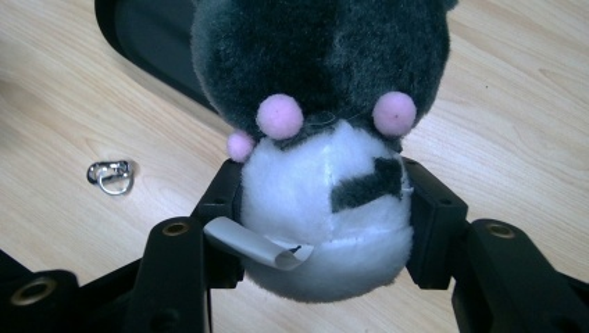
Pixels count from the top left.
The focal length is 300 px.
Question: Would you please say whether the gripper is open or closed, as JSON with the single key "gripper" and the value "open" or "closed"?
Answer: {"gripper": "open"}

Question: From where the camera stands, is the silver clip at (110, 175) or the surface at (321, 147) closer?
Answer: surface at (321, 147)

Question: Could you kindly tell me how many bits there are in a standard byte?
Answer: Eight bits

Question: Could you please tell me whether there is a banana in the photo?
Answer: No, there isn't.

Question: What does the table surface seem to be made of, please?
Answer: It seems to be made of light-coloured wood or a wood-effect laminate.

